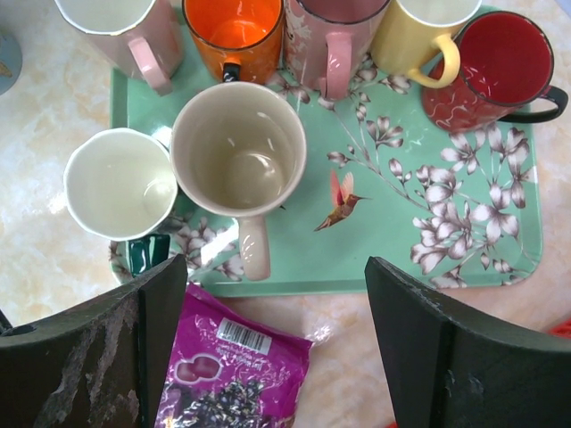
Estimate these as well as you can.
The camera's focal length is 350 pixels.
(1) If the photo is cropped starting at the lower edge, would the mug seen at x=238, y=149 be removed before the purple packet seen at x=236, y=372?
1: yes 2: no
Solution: 2
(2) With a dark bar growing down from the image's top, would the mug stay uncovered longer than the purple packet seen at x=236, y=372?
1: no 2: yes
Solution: 1
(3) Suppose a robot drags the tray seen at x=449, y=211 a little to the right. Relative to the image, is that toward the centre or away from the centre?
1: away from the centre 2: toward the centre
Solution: 1
